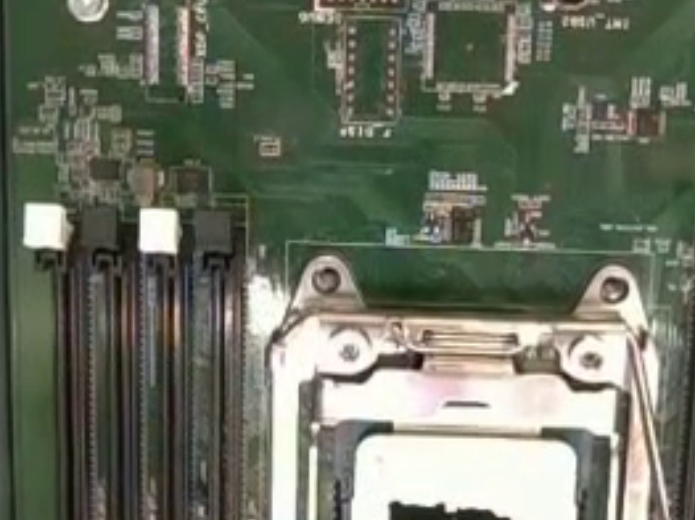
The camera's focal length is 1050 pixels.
[request] So how far away from us is the green motherboard at pixel x=450, y=9 in this picture?
[A] 32.2cm
[B] 88.5cm
[C] 53.4cm
[D] 19.4cm
[reply] [D] 19.4cm
[request] Work out how far point x=379, y=27 is from the camera's viewpoint.
[A] 19.6cm
[B] 30.5cm
[reply] [A] 19.6cm
[request] Tell me how far into the scene the cpu at pixel x=540, y=479 sits, measured from the camera.
[A] 13.2cm
[B] 20.7cm
[C] 32.4cm
[reply] [B] 20.7cm
[request] How far are point x=461, y=167 and the cpu at pixel x=540, y=479 from each other?
[A] 9.5cm
[B] 6.3cm
[reply] [B] 6.3cm
[request] If you measured straight from point x=550, y=83 to the green motherboard at pixel x=450, y=9 with a ruler, what would you get?
[reply] 2.4cm
[request] Estimate the camera's range to point x=101, y=69.
[A] 9.4cm
[B] 20.0cm
[C] 4.4cm
[D] 2.1cm
[reply] [B] 20.0cm
[request] Depth estimate for point x=154, y=130, please.
[A] 44.6cm
[B] 215.2cm
[C] 20.3cm
[D] 97.9cm
[reply] [C] 20.3cm
